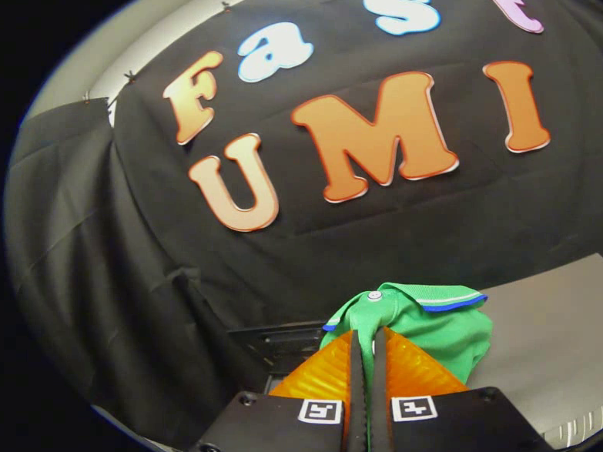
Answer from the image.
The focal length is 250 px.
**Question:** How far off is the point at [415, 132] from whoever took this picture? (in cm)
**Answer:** 53 centimetres

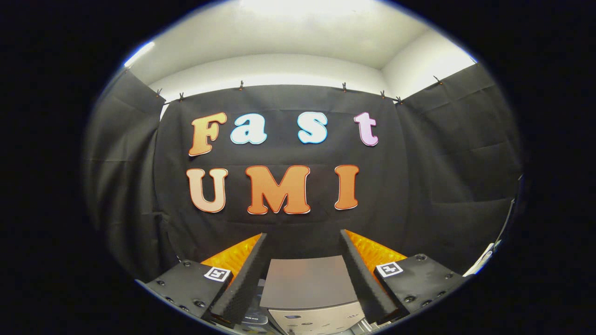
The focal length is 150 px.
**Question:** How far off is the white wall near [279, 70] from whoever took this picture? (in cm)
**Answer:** 101 centimetres

